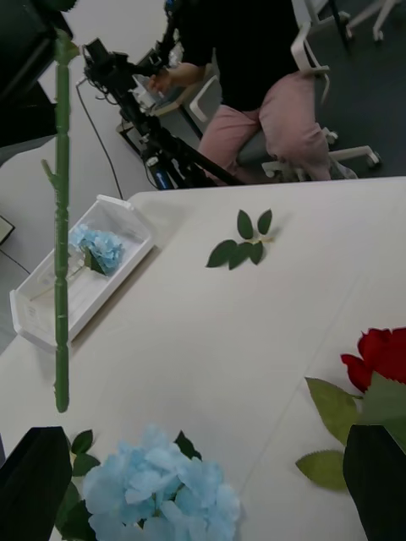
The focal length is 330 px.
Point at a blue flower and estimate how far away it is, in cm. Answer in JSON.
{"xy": [96, 244], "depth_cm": 82.3}
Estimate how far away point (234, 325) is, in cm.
49.5
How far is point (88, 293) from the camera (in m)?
0.86
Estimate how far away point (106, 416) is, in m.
0.54
